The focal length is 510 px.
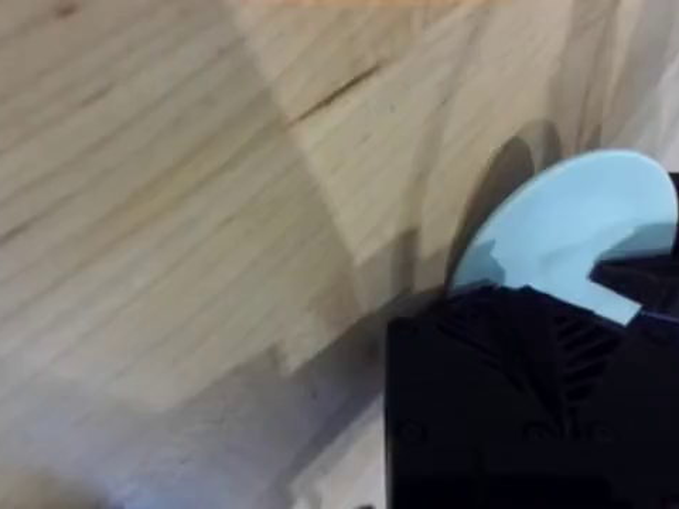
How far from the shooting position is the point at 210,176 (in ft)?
0.316

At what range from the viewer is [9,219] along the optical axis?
0.075 metres

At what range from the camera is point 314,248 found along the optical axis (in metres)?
0.125

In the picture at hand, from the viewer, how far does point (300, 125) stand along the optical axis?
109 mm

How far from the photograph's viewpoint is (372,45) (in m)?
0.117

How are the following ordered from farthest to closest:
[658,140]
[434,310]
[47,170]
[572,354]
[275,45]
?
[658,140], [434,310], [572,354], [275,45], [47,170]

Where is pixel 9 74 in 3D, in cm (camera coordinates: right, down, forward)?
(-4.2, -2.3, 6.9)

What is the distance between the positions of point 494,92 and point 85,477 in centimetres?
15.3

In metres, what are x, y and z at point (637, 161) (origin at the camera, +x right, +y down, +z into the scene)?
(0.111, -0.035, 0.185)

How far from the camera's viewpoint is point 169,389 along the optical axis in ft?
0.351

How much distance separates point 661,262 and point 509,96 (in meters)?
0.107

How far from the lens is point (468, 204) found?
0.554 feet

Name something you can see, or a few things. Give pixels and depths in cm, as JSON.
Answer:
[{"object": "plate", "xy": [575, 232], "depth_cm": 19.5}]

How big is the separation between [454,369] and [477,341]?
2.1cm

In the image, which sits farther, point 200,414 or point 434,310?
point 434,310

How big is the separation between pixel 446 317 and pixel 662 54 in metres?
0.273

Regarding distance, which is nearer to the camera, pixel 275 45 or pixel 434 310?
pixel 275 45

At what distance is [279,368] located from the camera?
13.2cm
